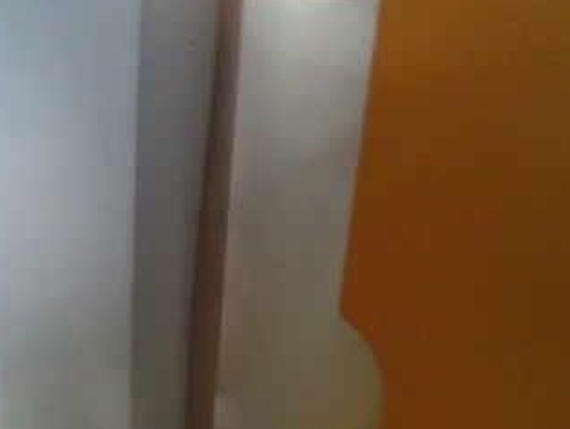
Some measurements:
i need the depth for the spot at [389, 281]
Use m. 0.079 meters
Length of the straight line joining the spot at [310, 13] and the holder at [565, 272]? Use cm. 3.8 centimeters
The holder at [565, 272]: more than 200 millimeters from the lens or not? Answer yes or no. no
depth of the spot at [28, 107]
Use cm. 7.3 centimeters
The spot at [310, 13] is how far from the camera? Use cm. 8.2 centimeters
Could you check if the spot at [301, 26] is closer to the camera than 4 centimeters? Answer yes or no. no
